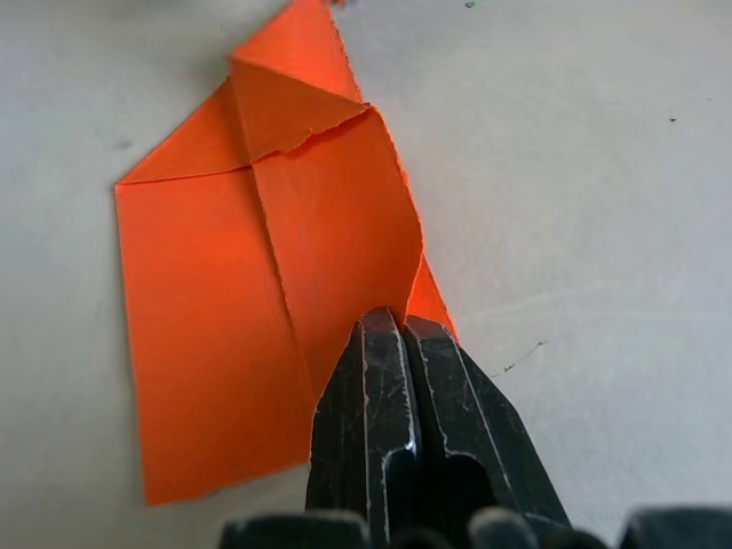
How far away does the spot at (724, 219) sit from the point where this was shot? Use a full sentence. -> Measured from the camera, the spot at (724, 219) is 0.130 m away.
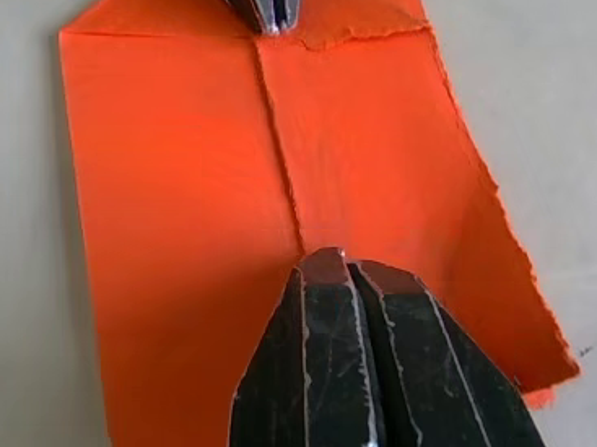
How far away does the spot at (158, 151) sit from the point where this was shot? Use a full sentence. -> Measured from the camera, the spot at (158, 151) is 0.111 m away.
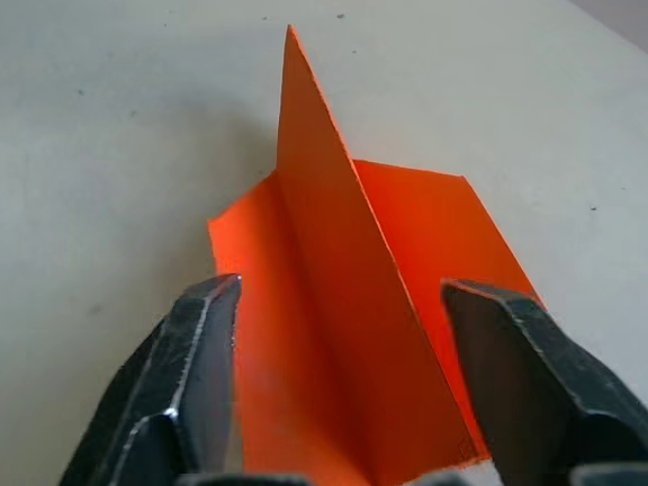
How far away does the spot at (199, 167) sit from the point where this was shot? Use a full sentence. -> Measured from the camera, the spot at (199, 167) is 0.162 m away.
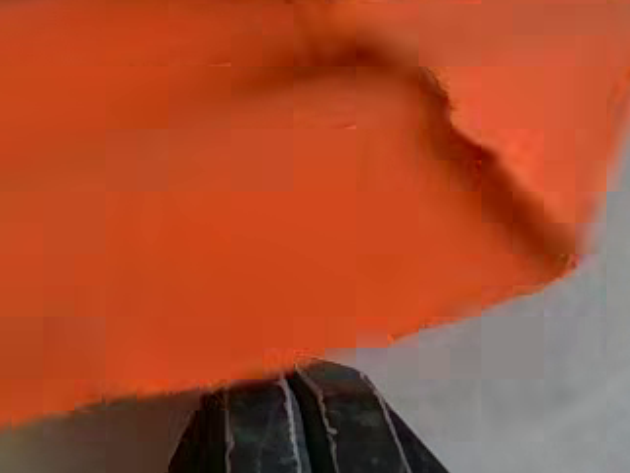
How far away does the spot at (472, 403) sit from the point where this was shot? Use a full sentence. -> Measured from the camera, the spot at (472, 403) is 0.103 m away.
